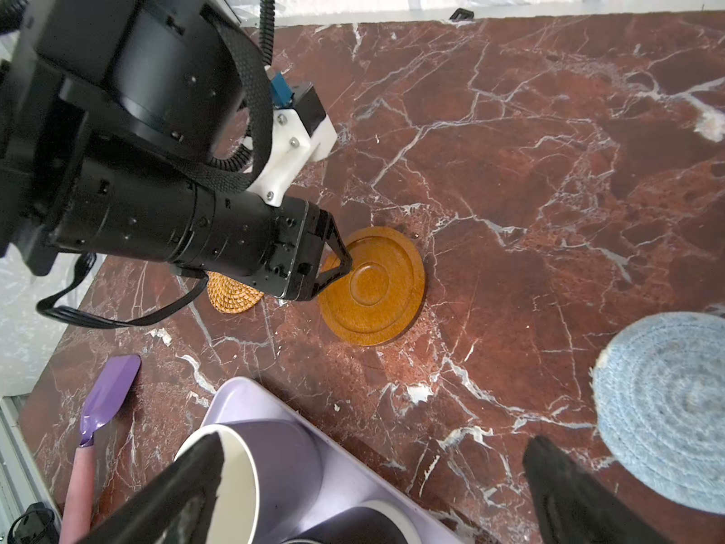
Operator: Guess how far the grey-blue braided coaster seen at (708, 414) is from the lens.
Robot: 17.9 cm.
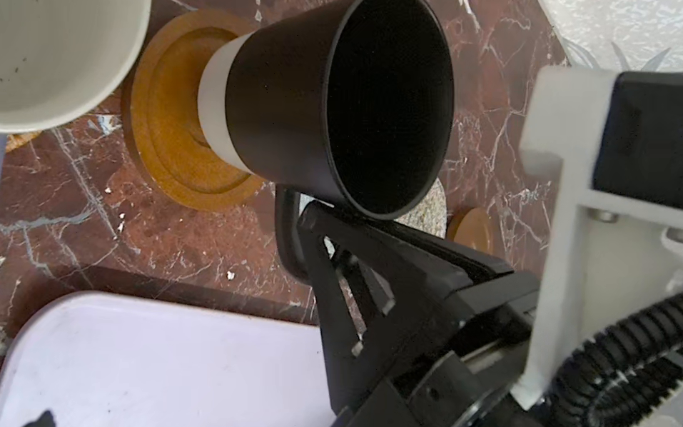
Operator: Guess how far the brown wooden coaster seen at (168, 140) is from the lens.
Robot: 25.3 cm.
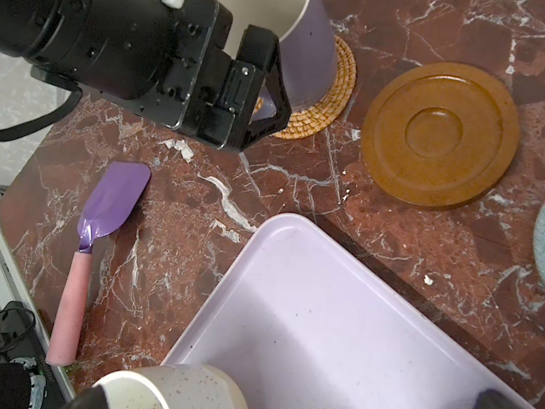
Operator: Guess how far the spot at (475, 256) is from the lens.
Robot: 24.8 cm.
